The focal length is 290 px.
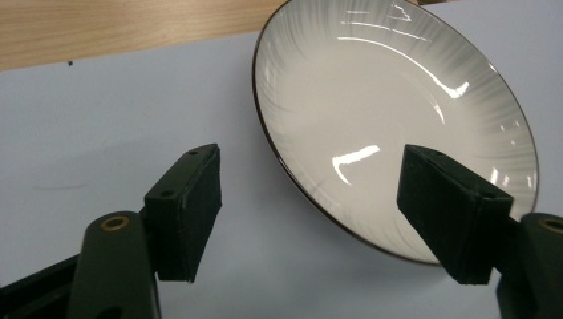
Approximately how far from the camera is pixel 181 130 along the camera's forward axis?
15.5cm

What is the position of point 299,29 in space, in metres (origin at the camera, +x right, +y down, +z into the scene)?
(0.012, -0.083, 0.184)

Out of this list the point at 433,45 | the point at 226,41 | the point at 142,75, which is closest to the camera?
the point at 142,75

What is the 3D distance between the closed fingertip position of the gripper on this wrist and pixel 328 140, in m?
0.068

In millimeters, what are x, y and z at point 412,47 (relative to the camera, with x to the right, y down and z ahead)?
(100, -84, 216)

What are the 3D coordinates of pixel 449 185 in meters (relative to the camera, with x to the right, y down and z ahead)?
(0.046, 0.007, 0.077)

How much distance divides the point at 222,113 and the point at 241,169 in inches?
1.41

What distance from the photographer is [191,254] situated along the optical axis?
75mm

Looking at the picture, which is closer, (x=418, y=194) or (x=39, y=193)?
(x=418, y=194)

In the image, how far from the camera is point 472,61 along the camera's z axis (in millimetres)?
204

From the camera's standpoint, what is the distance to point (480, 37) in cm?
28.5

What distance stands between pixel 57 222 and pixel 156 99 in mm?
76

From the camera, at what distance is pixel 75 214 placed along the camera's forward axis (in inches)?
4.97

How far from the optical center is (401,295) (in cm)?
14.9

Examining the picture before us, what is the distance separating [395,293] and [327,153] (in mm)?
83

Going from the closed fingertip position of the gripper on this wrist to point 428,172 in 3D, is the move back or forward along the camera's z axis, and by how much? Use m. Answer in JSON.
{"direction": "back", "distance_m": 0.026}

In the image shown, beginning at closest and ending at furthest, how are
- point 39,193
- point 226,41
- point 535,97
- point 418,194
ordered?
point 418,194 → point 39,193 → point 226,41 → point 535,97

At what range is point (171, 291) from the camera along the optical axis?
123mm

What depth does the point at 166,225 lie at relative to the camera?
69 millimetres

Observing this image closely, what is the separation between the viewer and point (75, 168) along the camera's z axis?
5.27 inches

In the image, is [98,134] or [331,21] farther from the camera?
[331,21]

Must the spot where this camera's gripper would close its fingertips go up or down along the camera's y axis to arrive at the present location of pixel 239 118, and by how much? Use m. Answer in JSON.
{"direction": "up", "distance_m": 0.030}

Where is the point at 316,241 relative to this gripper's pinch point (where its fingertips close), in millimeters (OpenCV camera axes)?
(8, 36, 37)

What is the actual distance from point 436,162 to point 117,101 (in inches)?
6.01

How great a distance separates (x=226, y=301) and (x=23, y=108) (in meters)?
0.135

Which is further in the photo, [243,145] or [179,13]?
[179,13]

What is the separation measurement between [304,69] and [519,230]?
0.149 metres
